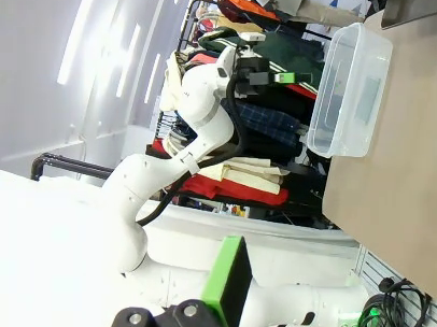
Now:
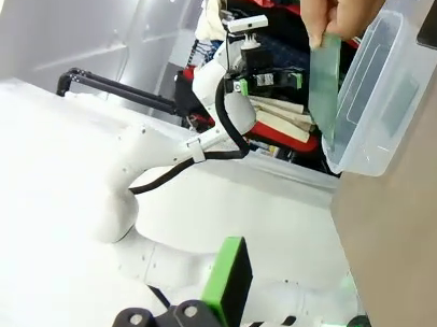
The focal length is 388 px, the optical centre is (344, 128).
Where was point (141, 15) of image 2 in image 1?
[93, 110]
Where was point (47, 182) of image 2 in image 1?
[34, 263]
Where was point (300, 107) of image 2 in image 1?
[267, 161]
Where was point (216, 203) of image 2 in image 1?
[204, 263]
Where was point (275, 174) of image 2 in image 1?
[253, 232]
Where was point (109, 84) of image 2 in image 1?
[82, 165]
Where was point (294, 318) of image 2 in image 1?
[313, 314]
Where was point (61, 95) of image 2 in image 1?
[36, 179]
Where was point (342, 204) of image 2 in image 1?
[334, 202]
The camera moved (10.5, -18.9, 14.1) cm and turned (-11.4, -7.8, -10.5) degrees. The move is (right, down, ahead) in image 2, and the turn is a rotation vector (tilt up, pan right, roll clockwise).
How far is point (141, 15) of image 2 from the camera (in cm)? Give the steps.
Same point in image 1: (93, 110)
Lens distortion: too large to triangulate
Depth ≈ 397.2 cm
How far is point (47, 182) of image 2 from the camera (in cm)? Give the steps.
Same point in image 1: (34, 263)
Lens distortion: too large to triangulate
Depth ≈ 162.8 cm
